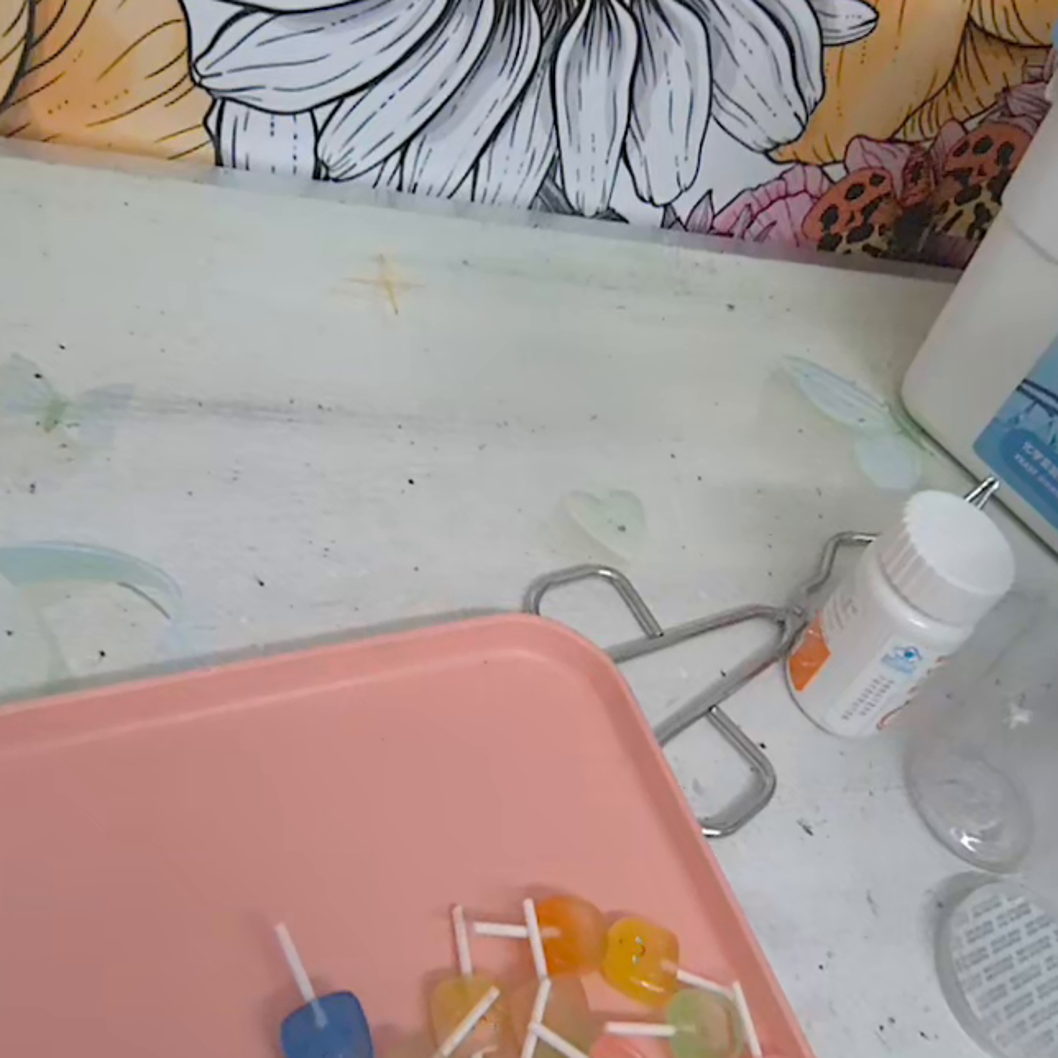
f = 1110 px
length of the small white bottle at pixel <901, 611> ... 0.090 m
the small white bottle at pixel <901, 611> grasp width ... 0.041 m
depth order the pink tray at pixel <68, 858> vs the small white bottle at pixel <901, 611> - farther ... The small white bottle
